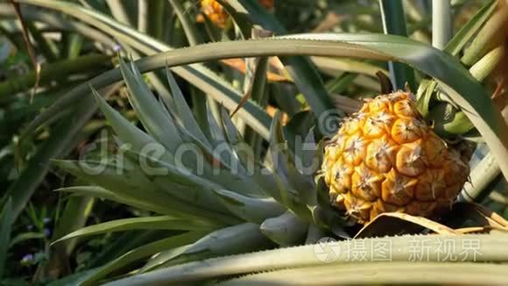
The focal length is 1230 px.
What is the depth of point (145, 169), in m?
1.071
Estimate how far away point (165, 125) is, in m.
1.110
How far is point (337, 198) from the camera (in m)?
1.065
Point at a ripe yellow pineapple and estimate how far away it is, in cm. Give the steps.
Location: (392, 161)
Endpoints: (326, 151), (468, 174)
Size in the image = sqrt((468 - 326)^2 + (174 - 151)^2) = 144 px
Actual size: about 12.0 cm
Distance = focal length * actual size / size in the image = 1230 * 12.0 / 144 = 102.5 cm
